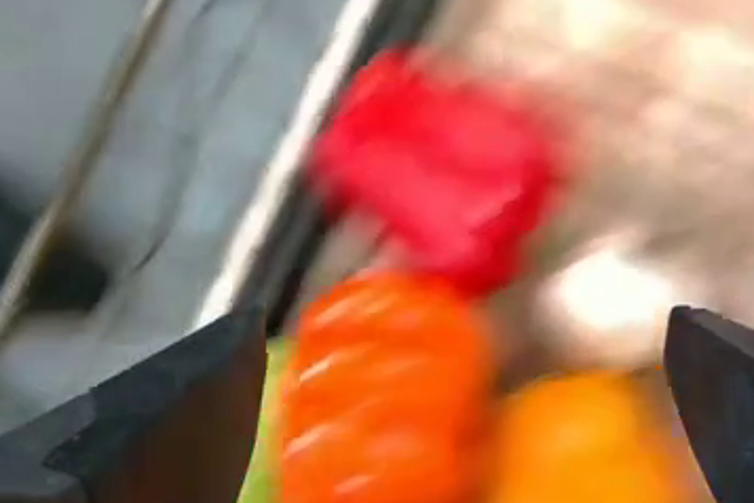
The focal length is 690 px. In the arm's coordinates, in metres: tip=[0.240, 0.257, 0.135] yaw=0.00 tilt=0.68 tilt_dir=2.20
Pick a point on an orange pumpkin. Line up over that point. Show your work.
Orange pumpkin: pixel (389, 368)
Spot straight below the gripper: (608, 339)
Offset right in the image ~ -0.048 m
Offset up in the image ~ -0.007 m
Image right, in the arm's axes = (cos(yaw), sin(yaw)) = (cos(0.00), sin(0.00)) = (1.000, 0.000)
Image up, in the arm's axes = (-sin(yaw), cos(yaw)) = (0.000, 1.000)
Move = offset right * image right + offset up * image up = -0.048 * (1.000, 0.000) + (-0.007) * (0.000, 1.000) = (-0.048, -0.007) m
New position = tip + move = (0.240, 0.257) + (-0.048, -0.007) = (0.192, 0.250) m
Distance to move = sqrt((-0.048)**2 + (-0.007)**2) = 0.049 m
Lined up already (within 0.02 m)? 0.049 >= 0.02, so no
